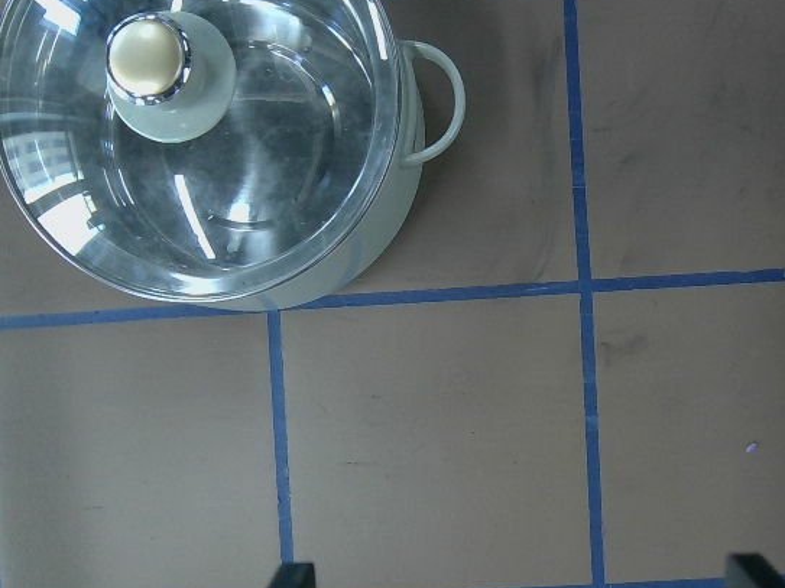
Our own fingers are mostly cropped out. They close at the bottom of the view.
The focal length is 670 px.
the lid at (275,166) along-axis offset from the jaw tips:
31cm
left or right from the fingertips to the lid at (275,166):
left
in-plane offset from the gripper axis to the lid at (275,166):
left: 14cm, then up: 14cm
